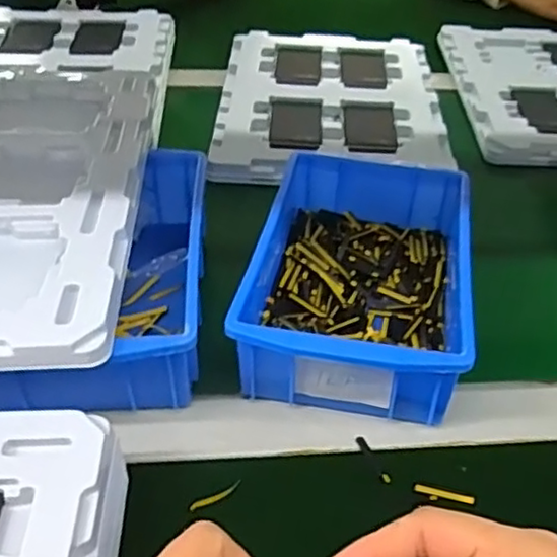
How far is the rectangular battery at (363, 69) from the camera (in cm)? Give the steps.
Edges: (340, 69), (386, 69)
True span ≈ 5.2 cm
Span in the image = 386 - 340 = 46 px
Focal length ≈ 670 px
Distance from the camera = focal length · true span / span in the image = 670 · 5.2 / 46 = 75.7 cm
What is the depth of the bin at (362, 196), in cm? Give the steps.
Edges: (353, 158), (353, 413)
True span ≈ 17.0 cm
Span in the image = 413 - 158 = 255 px
Distance from the camera = focal length · true span / span in the image = 670 · 17.0 / 255 = 44.7 cm
